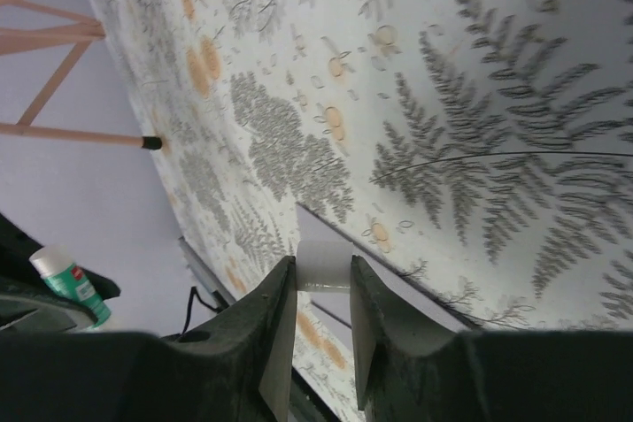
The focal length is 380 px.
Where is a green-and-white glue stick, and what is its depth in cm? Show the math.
Pixel: (63, 275)
Opposite edges: (39, 249), (104, 321)
Size in the image = sqrt((104 - 39)^2 + (321 - 249)^2) = 97 px
Real size: about 6.2 cm
Distance = focal length * real size / size in the image = 380 * 6.2 / 97 = 24.3 cm
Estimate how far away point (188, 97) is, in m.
0.353
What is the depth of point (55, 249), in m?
0.242
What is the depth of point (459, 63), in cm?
11.6
